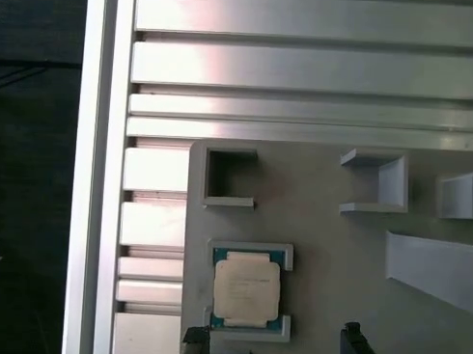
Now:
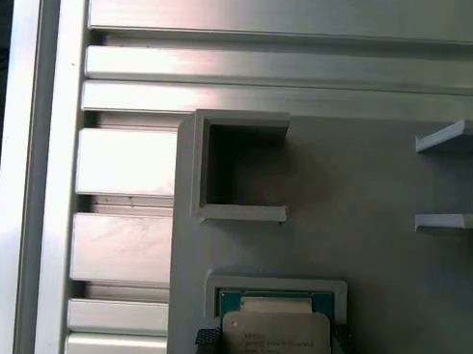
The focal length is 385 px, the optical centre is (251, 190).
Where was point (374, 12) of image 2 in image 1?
[316, 72]
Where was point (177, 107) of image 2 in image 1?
[188, 134]
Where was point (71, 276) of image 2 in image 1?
[121, 242]
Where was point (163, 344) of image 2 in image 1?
[180, 286]
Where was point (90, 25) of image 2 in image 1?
[132, 80]
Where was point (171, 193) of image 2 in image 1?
[185, 189]
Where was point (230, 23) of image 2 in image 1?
[223, 80]
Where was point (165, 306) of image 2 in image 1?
[181, 261]
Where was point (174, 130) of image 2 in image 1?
[187, 149]
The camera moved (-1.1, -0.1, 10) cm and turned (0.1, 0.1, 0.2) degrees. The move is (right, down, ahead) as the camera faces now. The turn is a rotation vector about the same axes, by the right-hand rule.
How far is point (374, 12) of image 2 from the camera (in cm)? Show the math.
Match in image 1: (316, 72)
Lens distortion: small
With the camera's turn undone = (316, 72) rotated by (-0.1, -0.1, -0.2) degrees = (315, 73)
Disparity in y = 73 - 12 = 61 px
Pixels from centre = 73 - 190 = -117 px
Depth = (focal length · move down - pixels from centre · move ahead) / disparity = (385 · (-0.1) - (-117) · 10) / 61 = (-38.5 - (-1170)) / 61 = 1131.5 / 61 = 18.5 cm
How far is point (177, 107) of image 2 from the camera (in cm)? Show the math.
Match in image 1: (188, 134)
Lens distortion: small
With the camera's turn undone = (188, 134) rotated by (-0.1, -0.1, -0.2) degrees = (187, 135)
Disparity in y = 135 - 107 = 28 px
Pixels from centre = 135 - 190 = -55 px
Depth = (focal length · move down - pixels from centre · move ahead) / disparity = (385 · (-0.1) - (-55) · 10) / 28 = (-38.5 - (-550)) / 28 = 511.5 / 28 = 18.3 cm
